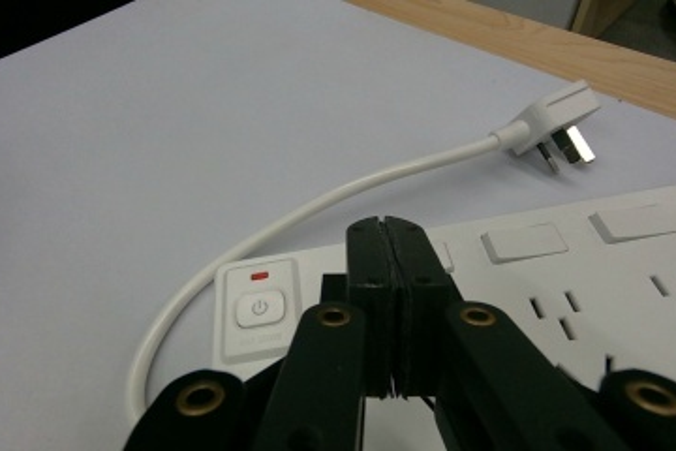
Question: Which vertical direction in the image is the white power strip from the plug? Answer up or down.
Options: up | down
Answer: down

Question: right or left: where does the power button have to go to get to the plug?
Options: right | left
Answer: right

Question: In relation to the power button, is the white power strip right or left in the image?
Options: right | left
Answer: right

